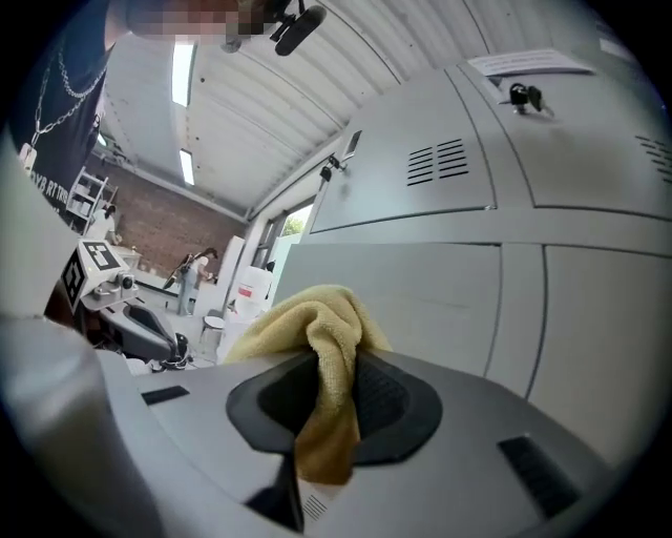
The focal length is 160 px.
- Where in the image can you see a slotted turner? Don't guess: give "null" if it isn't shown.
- null
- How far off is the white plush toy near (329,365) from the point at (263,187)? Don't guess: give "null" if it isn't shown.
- null
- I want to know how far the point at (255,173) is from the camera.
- 242.5 cm.
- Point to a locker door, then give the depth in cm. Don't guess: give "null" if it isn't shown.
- (420,306), 11.1 cm
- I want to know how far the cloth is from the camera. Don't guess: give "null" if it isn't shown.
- 8.9 cm.
